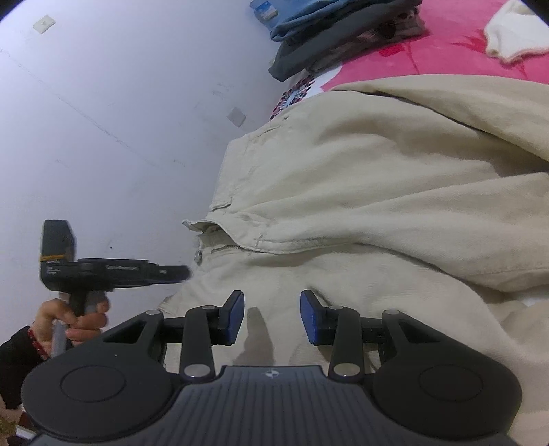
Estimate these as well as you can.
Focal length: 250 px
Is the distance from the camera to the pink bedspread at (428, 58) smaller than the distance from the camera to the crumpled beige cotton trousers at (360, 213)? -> Nope
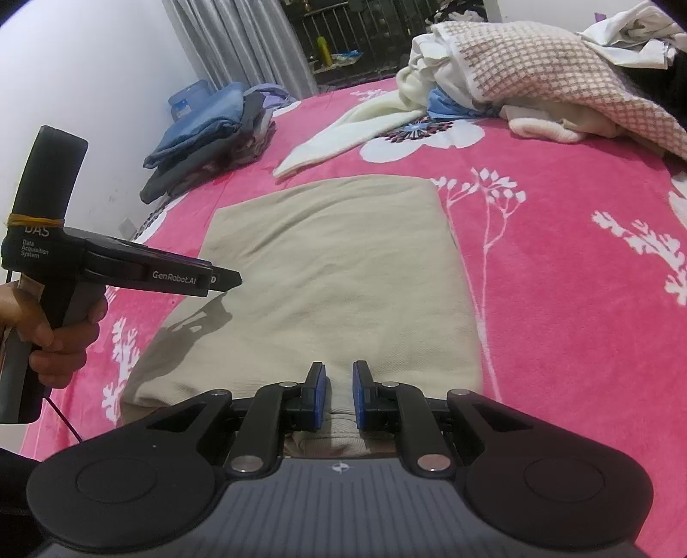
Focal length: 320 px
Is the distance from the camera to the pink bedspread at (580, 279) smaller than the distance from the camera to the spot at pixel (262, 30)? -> Yep
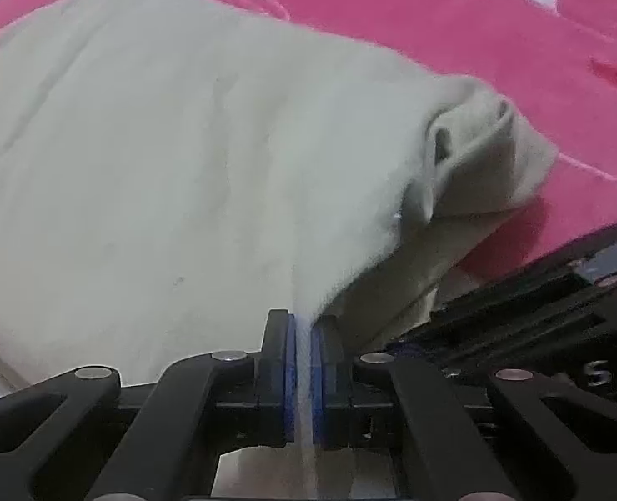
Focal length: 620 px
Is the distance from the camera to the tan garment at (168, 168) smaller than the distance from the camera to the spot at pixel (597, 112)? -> Yep
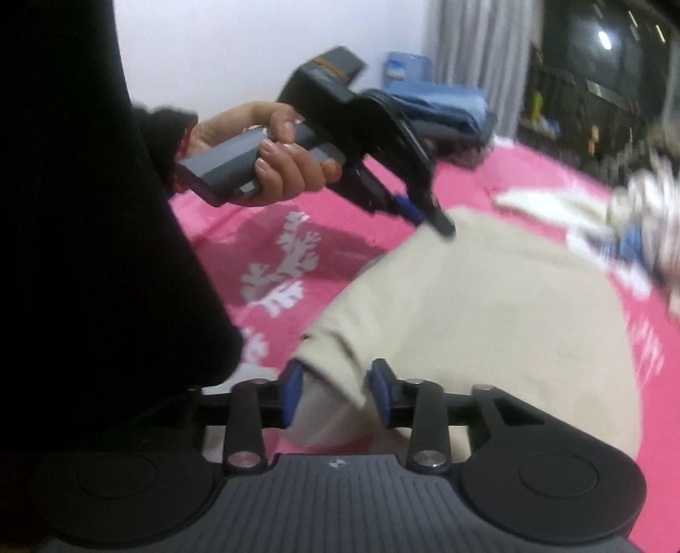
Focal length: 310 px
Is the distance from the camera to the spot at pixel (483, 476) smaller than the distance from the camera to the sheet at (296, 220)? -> Yep
